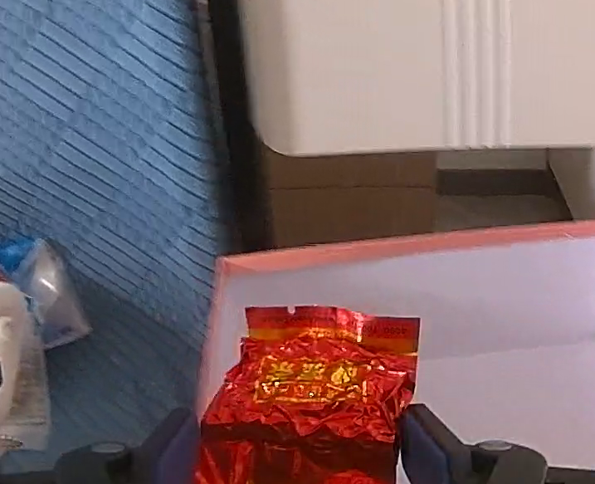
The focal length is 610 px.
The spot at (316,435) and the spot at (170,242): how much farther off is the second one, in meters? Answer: Around 0.320 m
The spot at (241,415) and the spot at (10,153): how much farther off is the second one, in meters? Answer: Around 0.303 m
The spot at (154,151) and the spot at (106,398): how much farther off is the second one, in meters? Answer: Around 0.064 m
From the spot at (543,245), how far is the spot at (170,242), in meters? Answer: Around 0.275 m
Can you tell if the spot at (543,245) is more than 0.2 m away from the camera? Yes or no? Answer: Yes
